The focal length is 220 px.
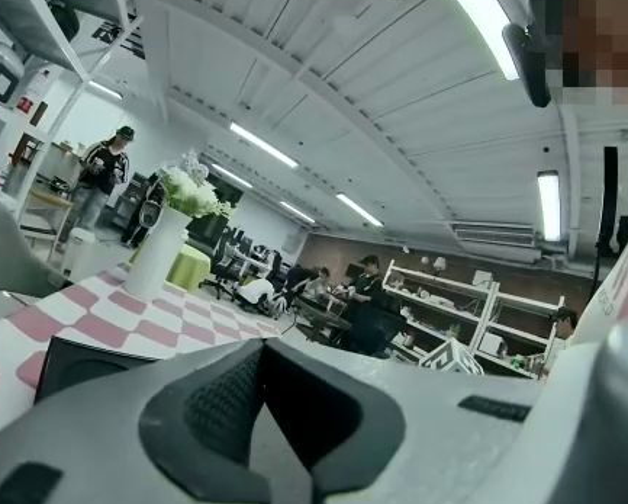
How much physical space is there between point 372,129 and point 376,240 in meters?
2.947

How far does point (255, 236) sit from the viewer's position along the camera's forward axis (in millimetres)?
4645

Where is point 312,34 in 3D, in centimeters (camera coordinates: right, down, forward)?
(10.7, -196.7, 149.1)

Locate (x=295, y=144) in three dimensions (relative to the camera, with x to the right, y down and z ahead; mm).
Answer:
(-274, -1879, 3586)

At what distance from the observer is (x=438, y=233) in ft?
14.519

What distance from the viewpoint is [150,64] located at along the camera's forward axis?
1.858m

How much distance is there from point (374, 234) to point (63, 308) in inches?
205.10

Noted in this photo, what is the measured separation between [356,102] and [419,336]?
377.7cm

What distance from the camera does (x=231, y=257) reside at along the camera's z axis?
376.8cm

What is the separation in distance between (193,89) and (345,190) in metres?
3.555

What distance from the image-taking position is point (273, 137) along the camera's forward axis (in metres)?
3.597

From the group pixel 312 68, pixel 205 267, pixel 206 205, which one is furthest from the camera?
pixel 312 68

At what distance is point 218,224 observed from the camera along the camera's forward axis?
5.275m

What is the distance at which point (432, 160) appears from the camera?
266.5 cm

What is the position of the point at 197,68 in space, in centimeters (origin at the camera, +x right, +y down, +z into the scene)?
(-153.1, -264.8, 222.4)

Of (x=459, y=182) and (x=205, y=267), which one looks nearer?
(x=205, y=267)

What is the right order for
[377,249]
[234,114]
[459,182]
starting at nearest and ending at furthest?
1. [459,182]
2. [234,114]
3. [377,249]

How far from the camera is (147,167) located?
3.324m

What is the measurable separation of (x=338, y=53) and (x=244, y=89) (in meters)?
1.565

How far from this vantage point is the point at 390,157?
8.723 ft

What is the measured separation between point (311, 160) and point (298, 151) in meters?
0.298

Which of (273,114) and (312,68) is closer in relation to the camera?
(312,68)
